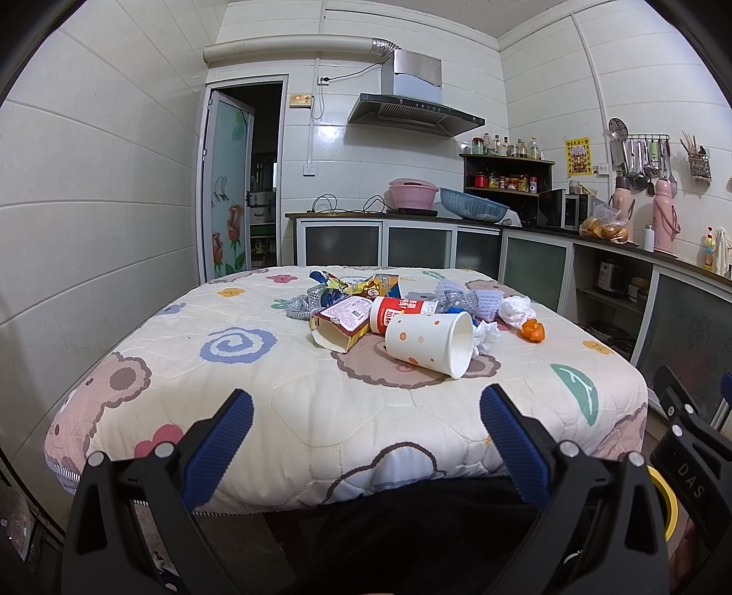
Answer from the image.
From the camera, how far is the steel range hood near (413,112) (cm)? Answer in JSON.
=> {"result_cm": 159.3}
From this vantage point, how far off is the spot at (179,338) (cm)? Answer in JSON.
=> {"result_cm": 34.0}
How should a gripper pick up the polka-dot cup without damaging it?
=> Grip its sides gently, without squeezing hard.
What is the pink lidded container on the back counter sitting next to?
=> It is next to a blue basin.
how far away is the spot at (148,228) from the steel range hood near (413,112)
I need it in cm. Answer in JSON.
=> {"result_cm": 185.6}
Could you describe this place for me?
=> This is a kitchen with white tiled walls and glass-fronted cabinets along the back and right side. In the foreground, a table covered with a cartoon-patterned quilted cloth holds a small pile of cups, wrappers and crumpled scraps. Two dark gripper arms with blue pads reach in from the bottom edge.
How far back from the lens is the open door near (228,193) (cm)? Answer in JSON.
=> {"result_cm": 213.3}
